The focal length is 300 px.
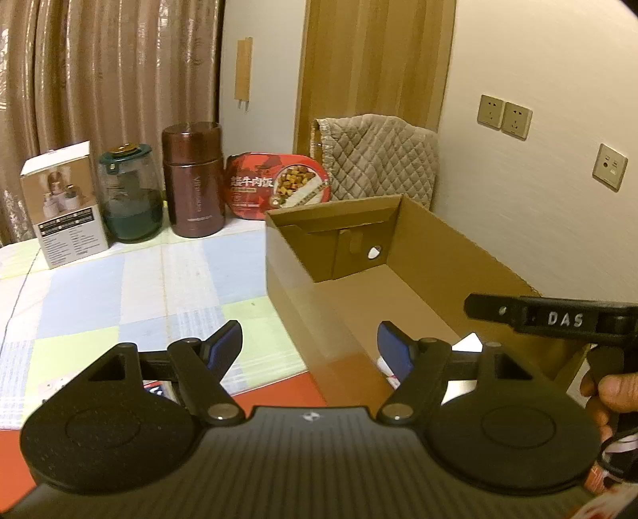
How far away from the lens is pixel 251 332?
13.94 inches

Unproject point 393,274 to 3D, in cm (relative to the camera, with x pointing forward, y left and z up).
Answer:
(47.4, -13.4, -3.4)

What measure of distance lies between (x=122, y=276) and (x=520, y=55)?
1.035m

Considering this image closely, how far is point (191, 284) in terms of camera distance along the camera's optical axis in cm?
41.3

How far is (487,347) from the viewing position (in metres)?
0.085

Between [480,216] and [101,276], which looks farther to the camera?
[480,216]

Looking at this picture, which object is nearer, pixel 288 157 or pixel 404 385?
pixel 404 385

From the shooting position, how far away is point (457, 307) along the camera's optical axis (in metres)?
0.364

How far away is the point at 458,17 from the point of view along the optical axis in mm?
617

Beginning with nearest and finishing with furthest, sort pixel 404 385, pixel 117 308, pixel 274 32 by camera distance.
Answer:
1. pixel 404 385
2. pixel 117 308
3. pixel 274 32

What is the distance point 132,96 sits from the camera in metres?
0.993

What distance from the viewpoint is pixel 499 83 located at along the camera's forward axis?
0.606 m

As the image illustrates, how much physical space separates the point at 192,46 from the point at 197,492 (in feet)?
4.882

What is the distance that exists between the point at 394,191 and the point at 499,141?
0.351 m

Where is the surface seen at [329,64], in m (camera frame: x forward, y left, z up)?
(0.572, -0.040, 0.424)

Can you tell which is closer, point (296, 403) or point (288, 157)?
point (296, 403)

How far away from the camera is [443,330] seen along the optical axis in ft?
1.243

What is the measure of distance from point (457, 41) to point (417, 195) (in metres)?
0.527

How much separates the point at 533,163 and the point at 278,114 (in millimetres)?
687

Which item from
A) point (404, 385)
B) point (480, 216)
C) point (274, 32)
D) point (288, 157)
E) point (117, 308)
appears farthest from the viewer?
point (480, 216)

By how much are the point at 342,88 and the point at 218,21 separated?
86.2 cm

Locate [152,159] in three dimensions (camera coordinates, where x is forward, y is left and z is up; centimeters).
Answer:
(45.3, 27.9, 16.4)

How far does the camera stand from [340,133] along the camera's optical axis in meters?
0.626
